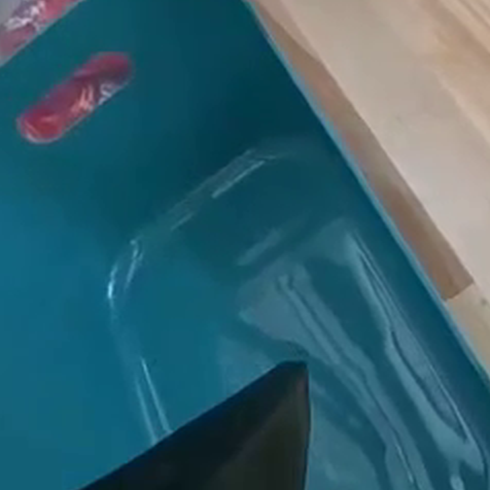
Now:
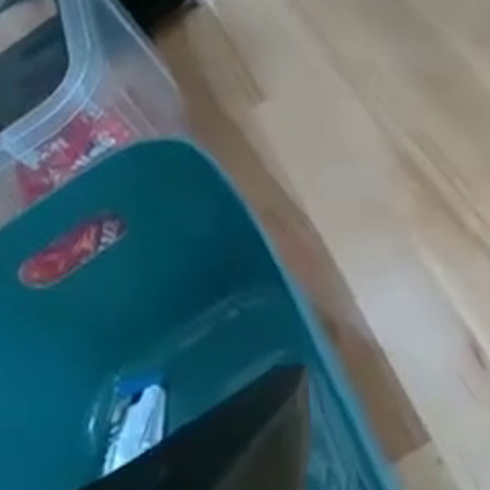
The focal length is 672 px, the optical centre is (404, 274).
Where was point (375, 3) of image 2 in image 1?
out of view
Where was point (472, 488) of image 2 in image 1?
out of view
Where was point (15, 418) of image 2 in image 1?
[30, 286]
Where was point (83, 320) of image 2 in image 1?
[91, 180]
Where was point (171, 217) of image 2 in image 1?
[179, 57]
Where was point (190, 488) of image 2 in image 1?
on the gripper
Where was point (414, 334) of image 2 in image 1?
[448, 178]
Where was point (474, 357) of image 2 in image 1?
out of view
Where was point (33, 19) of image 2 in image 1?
out of view
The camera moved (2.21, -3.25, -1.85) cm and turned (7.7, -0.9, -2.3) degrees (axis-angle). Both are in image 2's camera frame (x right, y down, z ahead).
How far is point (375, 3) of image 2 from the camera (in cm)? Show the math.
Same point in image 1: out of view, so can't triangulate
Depth by eye ≈ 48.2 cm
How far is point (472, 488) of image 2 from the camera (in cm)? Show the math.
Same point in image 1: out of view, so can't triangulate
Depth by eye ≈ 30.2 cm
